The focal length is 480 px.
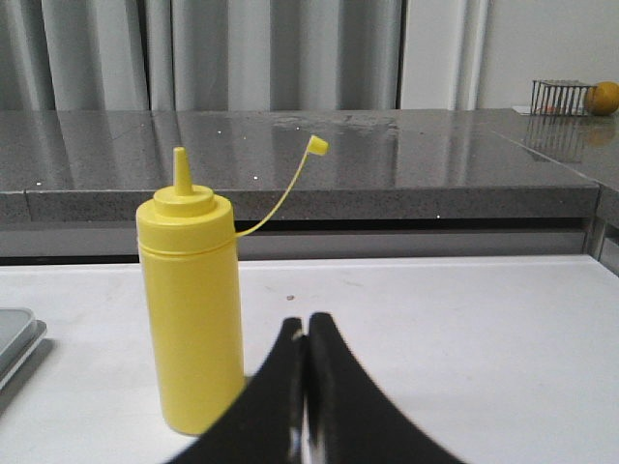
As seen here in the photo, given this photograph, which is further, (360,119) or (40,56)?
(40,56)

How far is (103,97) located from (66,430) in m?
0.974

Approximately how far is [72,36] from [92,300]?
82.9 cm

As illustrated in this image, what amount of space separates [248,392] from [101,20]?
3.922 ft

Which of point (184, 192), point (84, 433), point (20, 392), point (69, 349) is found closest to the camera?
point (184, 192)

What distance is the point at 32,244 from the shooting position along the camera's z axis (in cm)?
60.0

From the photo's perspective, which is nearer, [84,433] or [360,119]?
[84,433]

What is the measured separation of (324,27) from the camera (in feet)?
3.687

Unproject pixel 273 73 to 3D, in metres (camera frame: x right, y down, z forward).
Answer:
(-0.079, -0.349, 1.135)

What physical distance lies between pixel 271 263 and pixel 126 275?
175 mm

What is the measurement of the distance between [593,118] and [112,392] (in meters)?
1.049

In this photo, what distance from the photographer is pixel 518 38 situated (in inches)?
43.84

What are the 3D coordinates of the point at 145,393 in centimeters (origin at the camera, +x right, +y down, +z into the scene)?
(-13.0, 14.0, 38.8)

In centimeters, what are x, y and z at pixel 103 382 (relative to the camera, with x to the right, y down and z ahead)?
(-17.0, 13.5, 40.2)

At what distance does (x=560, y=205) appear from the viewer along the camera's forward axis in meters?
0.584

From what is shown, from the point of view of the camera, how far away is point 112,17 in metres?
1.070

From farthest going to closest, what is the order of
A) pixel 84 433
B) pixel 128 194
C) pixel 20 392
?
pixel 128 194, pixel 20 392, pixel 84 433

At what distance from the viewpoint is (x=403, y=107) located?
1.167 m

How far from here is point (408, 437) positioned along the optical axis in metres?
0.066

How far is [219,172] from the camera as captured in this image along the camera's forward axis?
0.644 m

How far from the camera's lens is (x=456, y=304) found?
1.686ft

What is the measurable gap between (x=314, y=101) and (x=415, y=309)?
0.803m

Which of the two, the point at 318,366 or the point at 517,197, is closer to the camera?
the point at 318,366
